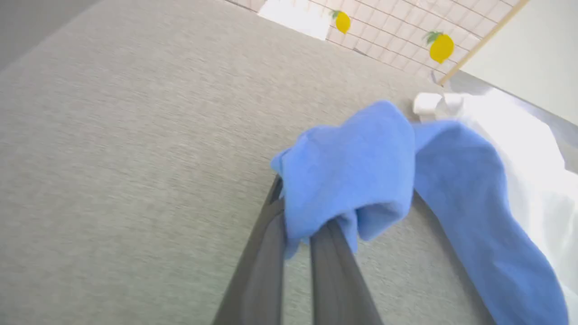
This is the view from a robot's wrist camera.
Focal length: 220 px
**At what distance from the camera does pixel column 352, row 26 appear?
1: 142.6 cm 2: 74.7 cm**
2

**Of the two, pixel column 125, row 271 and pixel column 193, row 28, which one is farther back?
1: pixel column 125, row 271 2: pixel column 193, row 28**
2

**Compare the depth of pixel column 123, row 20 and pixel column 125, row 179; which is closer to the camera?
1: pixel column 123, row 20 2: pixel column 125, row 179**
2

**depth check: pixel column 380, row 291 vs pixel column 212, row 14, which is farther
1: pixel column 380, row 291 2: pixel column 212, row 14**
2

